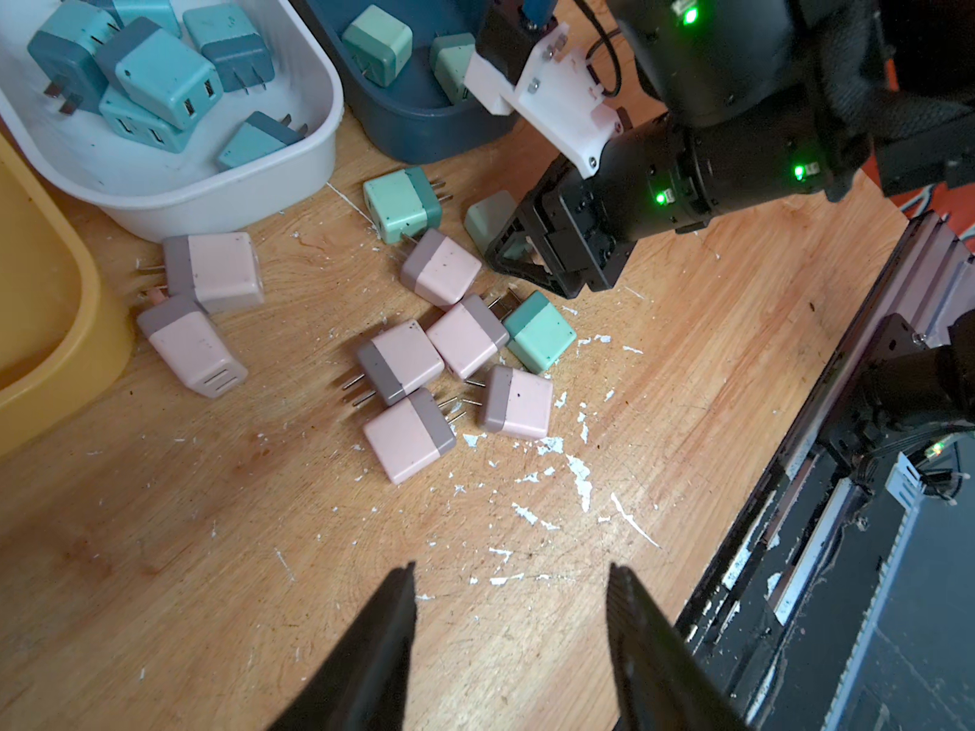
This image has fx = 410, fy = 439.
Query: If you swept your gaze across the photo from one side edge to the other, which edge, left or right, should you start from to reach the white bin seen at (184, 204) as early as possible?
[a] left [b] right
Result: [a] left
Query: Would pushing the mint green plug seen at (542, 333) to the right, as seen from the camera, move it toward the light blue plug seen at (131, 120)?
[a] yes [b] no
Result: [b] no
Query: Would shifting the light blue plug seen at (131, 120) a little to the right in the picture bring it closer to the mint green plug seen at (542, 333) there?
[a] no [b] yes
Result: [b] yes
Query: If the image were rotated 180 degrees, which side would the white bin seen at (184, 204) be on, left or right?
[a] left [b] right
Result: [b] right
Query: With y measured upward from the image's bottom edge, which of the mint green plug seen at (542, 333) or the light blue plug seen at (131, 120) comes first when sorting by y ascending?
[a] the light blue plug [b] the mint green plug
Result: [b] the mint green plug
